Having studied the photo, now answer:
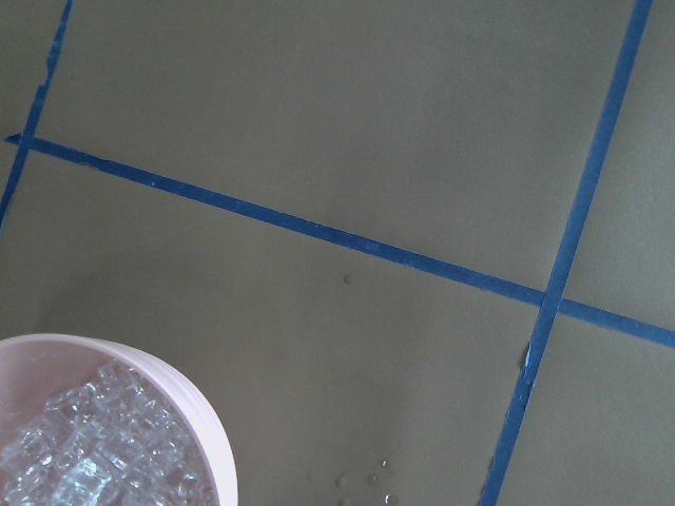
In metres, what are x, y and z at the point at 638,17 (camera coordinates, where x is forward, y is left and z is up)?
(0.316, -0.196, 0.153)

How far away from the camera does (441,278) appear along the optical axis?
32.5cm

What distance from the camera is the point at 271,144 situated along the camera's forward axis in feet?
1.141

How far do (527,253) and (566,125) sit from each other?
87 millimetres

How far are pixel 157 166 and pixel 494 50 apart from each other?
251 millimetres

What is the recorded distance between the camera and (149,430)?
299 mm

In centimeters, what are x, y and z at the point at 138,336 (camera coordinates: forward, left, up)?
(35.5, 14.6, -6.2)

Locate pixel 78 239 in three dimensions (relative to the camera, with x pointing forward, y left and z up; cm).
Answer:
(36.6, 19.6, 0.9)

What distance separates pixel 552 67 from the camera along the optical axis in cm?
32.2

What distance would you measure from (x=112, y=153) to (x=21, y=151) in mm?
78

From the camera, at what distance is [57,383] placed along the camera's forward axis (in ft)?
1.077

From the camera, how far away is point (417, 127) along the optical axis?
13.11 inches

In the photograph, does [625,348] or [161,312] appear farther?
[161,312]

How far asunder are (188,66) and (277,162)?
10.1 centimetres

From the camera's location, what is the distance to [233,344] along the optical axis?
1.128 feet

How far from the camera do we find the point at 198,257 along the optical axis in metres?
0.351

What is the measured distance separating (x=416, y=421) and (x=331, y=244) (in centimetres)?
13.1

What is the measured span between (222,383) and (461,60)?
277 mm

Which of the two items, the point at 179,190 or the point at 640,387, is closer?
the point at 640,387

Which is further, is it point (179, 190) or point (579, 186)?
point (179, 190)

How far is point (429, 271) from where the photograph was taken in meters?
0.327
